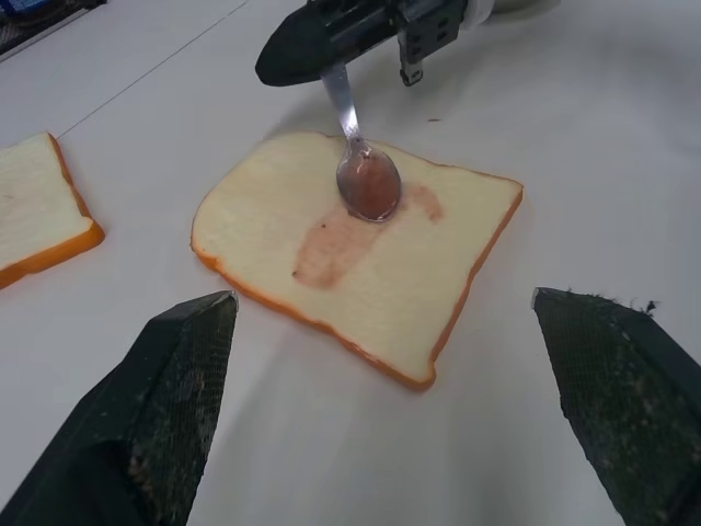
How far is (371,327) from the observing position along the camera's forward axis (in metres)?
0.17

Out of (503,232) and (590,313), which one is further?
(503,232)

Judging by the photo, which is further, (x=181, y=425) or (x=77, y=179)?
(x=77, y=179)

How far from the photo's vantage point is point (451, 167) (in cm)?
21.1

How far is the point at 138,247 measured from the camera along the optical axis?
0.22 meters

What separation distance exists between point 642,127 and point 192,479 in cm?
26.4

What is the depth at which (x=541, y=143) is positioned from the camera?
9.04 inches

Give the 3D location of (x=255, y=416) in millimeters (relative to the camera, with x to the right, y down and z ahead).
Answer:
(-35, 56, 158)

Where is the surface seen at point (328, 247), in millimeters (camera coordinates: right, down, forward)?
(-10, -8, 191)

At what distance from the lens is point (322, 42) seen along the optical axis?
0.19 m

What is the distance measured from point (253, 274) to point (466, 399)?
3.92 inches

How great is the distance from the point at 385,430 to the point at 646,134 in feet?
0.68

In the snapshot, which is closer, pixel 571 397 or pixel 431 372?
pixel 571 397

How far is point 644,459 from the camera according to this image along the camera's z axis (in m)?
0.07

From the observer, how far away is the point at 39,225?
0.22m

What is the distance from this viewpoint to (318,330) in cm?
17.7

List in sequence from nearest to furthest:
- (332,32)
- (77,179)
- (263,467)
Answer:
1. (263,467)
2. (332,32)
3. (77,179)

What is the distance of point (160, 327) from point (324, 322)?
0.324 feet

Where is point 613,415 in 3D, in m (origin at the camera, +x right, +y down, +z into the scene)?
(0.044, 0.025, 0.072)

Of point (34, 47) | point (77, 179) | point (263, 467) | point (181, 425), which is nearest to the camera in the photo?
point (181, 425)

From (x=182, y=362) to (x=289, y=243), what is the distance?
12.6 centimetres

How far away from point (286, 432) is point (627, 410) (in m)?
0.11

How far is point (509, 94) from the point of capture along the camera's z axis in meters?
0.26
